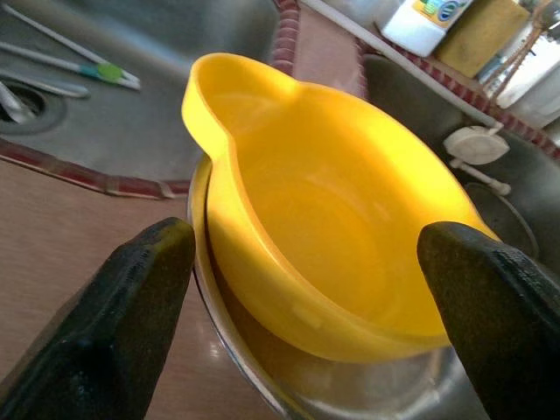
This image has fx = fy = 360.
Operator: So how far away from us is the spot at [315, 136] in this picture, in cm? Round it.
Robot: 16 cm
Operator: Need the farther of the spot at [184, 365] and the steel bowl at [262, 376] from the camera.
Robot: the spot at [184, 365]
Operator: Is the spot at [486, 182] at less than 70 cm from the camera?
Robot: yep
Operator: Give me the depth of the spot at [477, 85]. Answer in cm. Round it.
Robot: 48 cm
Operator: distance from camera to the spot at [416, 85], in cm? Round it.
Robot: 42 cm
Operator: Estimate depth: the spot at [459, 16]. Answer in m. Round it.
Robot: 0.42 m
